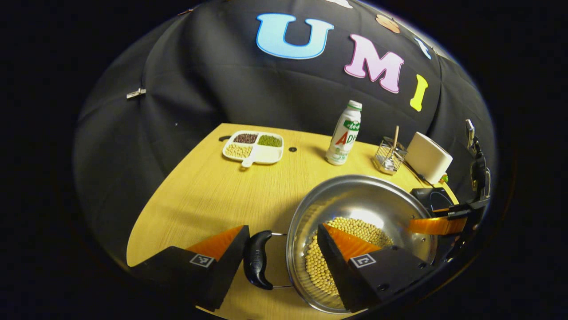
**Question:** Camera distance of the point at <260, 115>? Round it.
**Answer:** It's 0.55 m away.

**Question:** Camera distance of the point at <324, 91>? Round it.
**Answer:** It's 0.52 m away.

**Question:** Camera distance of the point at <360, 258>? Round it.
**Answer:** It's 0.07 m away.

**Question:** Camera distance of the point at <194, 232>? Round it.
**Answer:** It's 0.16 m away.

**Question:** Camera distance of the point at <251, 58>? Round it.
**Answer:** It's 0.39 m away.

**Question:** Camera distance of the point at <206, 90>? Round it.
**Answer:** It's 0.43 m away.

